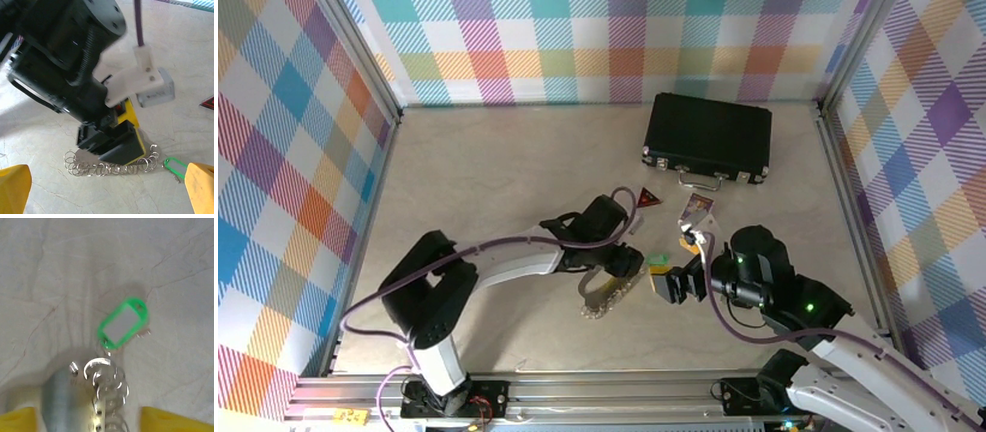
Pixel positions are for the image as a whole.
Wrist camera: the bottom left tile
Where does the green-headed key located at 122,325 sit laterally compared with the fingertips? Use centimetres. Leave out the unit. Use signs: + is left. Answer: -2.7
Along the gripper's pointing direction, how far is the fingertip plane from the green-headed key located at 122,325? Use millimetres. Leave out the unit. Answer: 74
